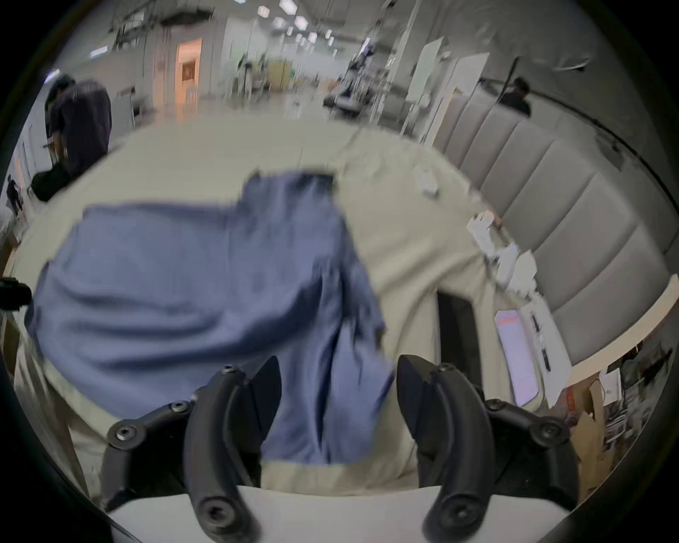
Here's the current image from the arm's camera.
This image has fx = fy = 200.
What distance separates the surface at <359, 185> from the camera? In centimeters, please. 40.0 centimetres
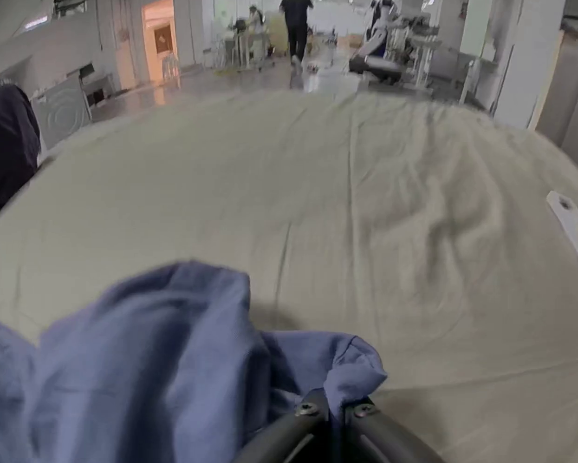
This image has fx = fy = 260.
What distance separates the surface at <242, 198> from the camera? In centimeters, please. 29.8 centimetres
